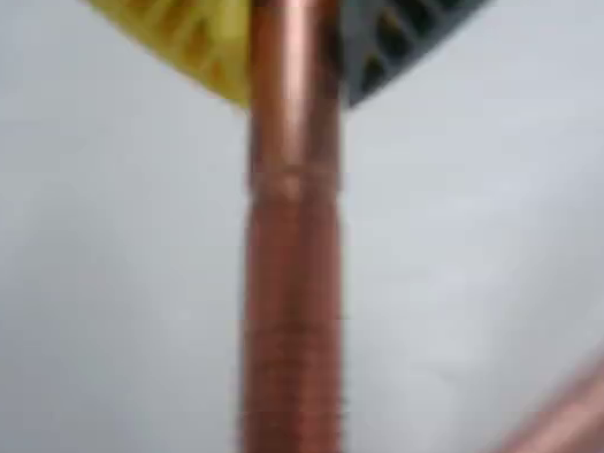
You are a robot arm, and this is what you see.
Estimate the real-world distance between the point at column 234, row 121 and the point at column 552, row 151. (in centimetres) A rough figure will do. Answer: 11 cm
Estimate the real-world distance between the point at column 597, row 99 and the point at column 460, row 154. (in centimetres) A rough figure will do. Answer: 5 cm
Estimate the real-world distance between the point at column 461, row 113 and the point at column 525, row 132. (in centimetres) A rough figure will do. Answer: 2 cm
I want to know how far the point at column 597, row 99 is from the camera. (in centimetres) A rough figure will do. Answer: 17 cm
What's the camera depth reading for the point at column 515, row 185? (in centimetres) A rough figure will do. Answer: 19 cm
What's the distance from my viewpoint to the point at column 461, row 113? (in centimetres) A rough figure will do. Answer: 18 cm
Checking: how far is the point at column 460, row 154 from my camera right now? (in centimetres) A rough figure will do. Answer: 19 cm
